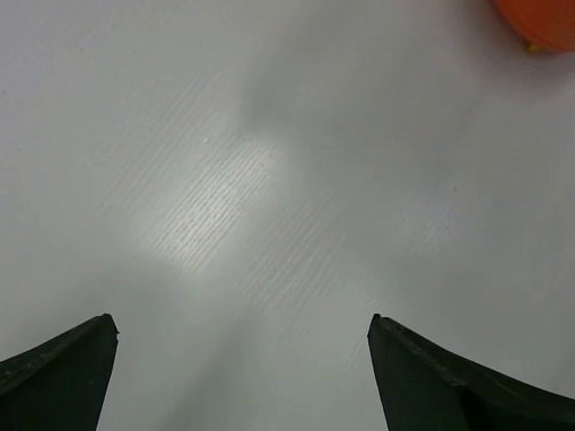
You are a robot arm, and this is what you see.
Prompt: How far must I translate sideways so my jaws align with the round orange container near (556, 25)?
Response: Probably 23.2 centimetres right.

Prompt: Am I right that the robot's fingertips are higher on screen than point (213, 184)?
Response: No.

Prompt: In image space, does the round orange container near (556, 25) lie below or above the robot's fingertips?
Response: In the image, the round orange container near (556, 25) is above the robot's fingertips.

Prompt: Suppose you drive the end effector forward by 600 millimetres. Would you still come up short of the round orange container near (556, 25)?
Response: no

